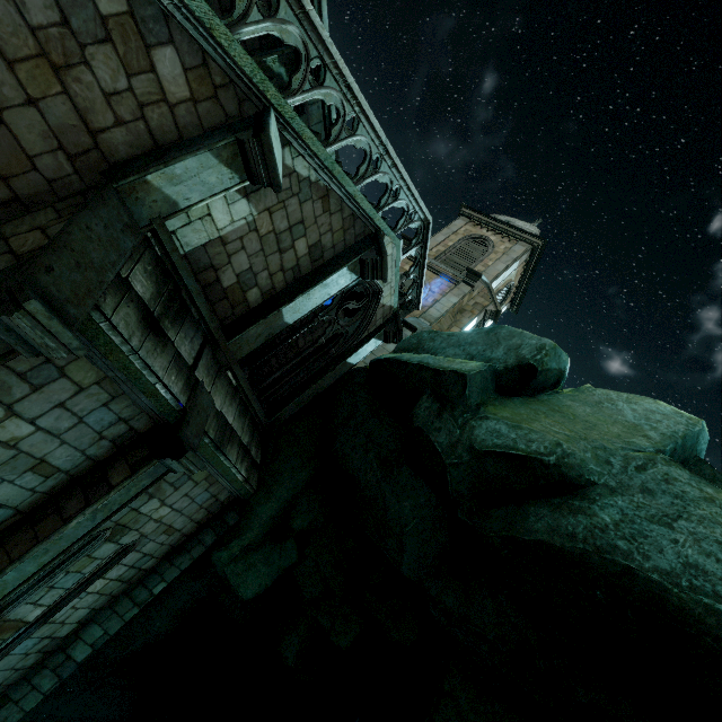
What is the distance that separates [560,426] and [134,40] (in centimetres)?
773

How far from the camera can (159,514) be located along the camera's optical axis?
23.8 ft

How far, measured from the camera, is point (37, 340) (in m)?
3.20

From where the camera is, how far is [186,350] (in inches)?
227

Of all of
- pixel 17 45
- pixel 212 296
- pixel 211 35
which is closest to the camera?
pixel 17 45

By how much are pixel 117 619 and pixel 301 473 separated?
4.82m

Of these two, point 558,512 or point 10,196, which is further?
point 558,512

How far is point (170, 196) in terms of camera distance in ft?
15.4

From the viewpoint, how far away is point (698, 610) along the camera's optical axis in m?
3.81

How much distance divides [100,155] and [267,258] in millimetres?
2992

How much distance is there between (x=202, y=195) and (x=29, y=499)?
4.80 meters

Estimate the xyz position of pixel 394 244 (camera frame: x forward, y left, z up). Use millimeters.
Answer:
(9352, -862, 3025)

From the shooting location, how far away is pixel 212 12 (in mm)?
4125

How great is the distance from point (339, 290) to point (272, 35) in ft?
16.8

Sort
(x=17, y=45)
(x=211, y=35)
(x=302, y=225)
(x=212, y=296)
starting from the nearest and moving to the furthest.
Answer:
(x=17, y=45), (x=211, y=35), (x=212, y=296), (x=302, y=225)

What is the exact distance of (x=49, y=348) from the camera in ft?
10.8

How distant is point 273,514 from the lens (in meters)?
9.03

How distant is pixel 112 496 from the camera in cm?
529

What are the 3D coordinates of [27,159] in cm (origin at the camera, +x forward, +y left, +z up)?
(386, 356, 215)

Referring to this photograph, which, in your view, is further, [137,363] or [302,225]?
[302,225]

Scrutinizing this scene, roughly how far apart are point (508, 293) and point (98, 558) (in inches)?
885

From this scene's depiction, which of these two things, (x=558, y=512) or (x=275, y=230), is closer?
(x=558, y=512)

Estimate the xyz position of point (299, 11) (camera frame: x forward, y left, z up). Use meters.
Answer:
(4.83, 0.82, 4.67)
